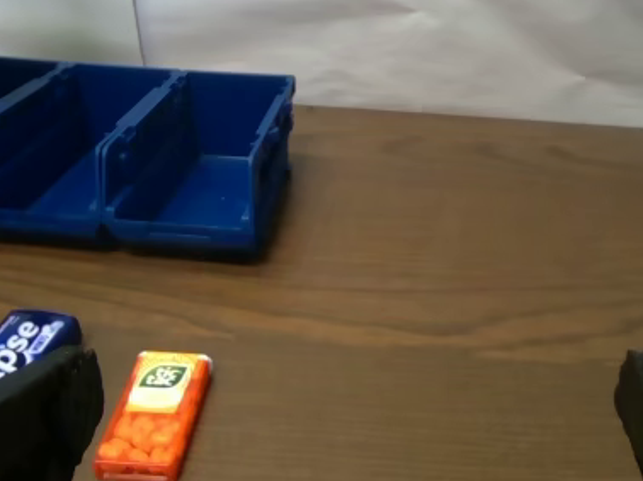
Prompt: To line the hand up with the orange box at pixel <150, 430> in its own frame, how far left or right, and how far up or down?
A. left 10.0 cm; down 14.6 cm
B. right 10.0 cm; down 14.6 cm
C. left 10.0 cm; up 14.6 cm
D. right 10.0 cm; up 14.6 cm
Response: A

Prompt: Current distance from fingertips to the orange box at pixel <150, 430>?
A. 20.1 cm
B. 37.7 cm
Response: A

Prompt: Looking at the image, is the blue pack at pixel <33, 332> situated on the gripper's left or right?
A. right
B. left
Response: B

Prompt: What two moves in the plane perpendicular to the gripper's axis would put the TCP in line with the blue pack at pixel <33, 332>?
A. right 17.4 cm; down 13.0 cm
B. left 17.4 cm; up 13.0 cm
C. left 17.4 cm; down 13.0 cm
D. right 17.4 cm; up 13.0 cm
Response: C

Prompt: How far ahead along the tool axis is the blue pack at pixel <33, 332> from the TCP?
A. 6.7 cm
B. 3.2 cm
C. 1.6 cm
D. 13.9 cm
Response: D

